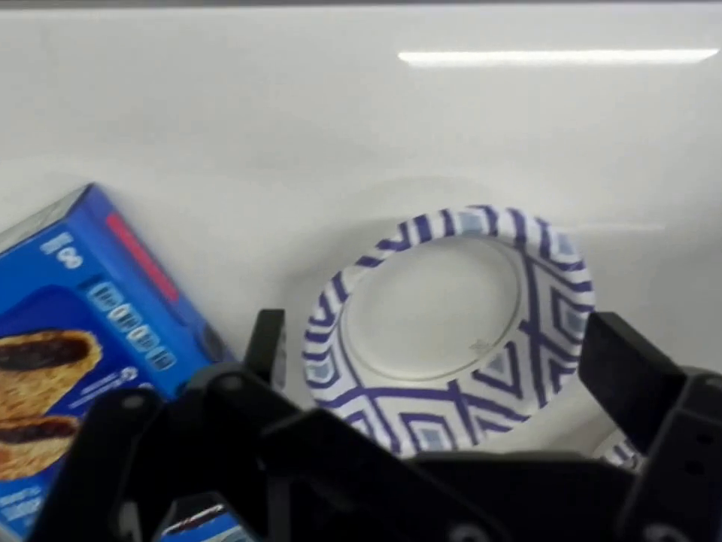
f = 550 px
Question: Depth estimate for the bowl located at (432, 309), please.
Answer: 31.5 cm

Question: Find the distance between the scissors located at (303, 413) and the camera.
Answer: I can't see the scissors here.

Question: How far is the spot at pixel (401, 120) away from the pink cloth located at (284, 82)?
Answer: I don't see a pink cloth.

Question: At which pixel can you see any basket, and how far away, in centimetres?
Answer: This photo doesn't show any basket.

